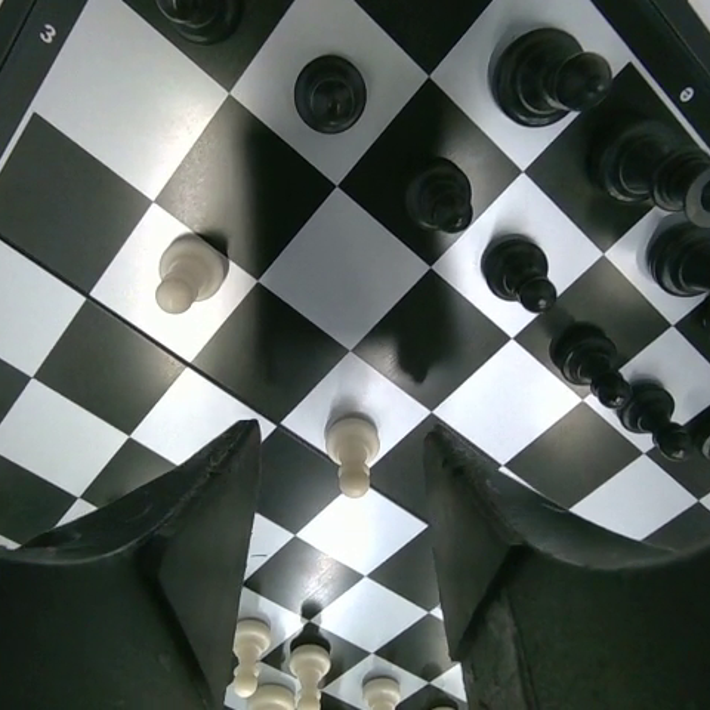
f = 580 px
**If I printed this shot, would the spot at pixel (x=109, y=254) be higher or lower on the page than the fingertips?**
higher

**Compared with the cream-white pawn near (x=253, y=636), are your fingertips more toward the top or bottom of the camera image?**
top

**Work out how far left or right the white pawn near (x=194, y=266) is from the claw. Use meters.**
left by 0.034m

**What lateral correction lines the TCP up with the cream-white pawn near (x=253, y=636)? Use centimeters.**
left by 3.2cm

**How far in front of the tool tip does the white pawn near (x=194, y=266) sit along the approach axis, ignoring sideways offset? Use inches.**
approx. 0.9in

